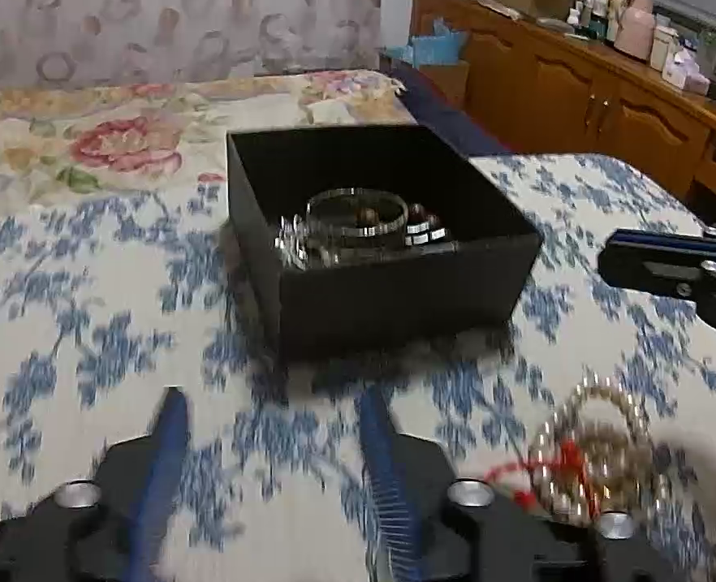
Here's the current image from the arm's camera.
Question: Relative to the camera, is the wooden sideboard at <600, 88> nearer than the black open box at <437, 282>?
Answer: Nope.

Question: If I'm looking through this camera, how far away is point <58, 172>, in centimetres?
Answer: Looks like 83.3 cm.

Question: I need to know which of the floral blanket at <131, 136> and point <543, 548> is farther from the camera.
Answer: I'd go with the floral blanket at <131, 136>.

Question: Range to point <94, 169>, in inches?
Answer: Its depth is about 33.7 in.

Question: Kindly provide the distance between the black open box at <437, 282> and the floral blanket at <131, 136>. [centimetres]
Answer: It's about 99.7 cm.

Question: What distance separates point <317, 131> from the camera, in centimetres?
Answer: The depth is 28.0 cm.

